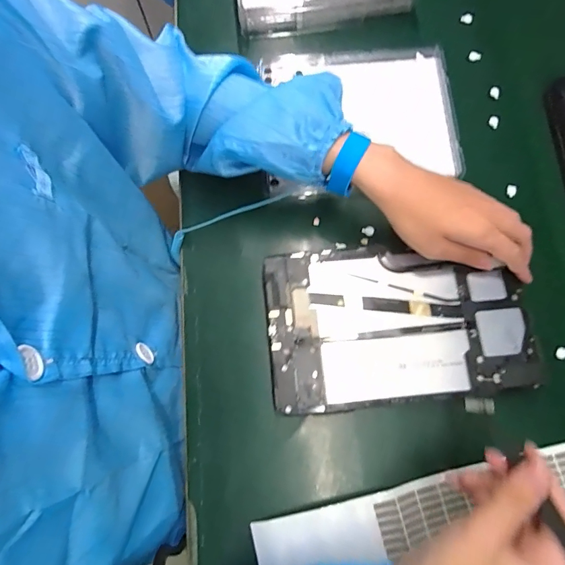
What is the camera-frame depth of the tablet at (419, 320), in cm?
37.5
